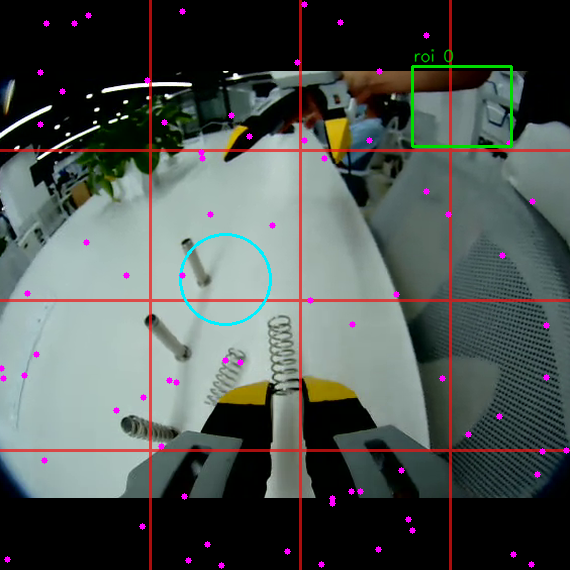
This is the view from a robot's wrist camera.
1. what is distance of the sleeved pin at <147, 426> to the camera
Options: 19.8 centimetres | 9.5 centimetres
9.5 centimetres
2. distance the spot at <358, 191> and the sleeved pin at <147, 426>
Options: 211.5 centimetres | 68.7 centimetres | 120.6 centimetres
120.6 centimetres
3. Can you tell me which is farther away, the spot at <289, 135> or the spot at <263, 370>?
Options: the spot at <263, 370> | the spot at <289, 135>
the spot at <289, 135>
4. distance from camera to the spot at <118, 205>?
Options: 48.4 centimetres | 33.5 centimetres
48.4 centimetres
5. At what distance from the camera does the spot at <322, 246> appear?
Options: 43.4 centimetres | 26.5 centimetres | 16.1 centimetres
26.5 centimetres
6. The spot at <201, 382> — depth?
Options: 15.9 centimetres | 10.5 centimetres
15.9 centimetres
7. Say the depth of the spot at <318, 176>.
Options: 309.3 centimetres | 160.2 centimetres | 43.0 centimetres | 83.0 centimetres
43.0 centimetres
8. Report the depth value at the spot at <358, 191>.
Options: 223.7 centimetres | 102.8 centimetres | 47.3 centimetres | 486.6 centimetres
102.8 centimetres
